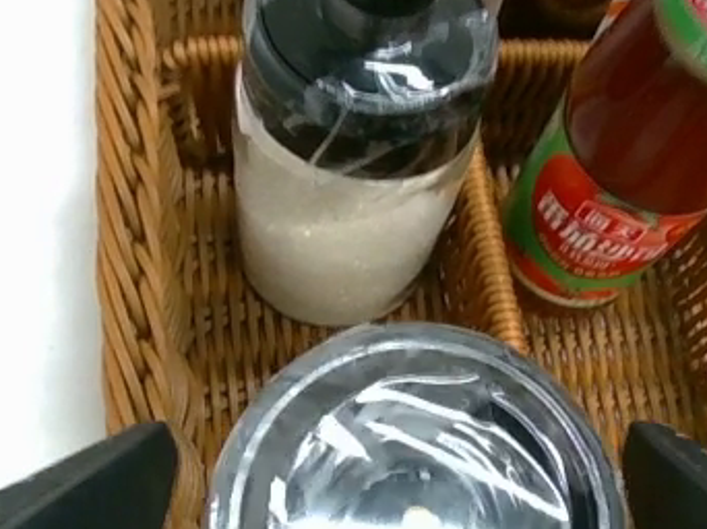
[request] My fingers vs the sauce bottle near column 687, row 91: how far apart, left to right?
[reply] right: 6 cm
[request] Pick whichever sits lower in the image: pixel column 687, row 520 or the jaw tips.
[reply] pixel column 687, row 520
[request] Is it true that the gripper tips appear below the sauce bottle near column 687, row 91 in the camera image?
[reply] yes
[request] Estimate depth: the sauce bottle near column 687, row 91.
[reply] approx. 17 cm
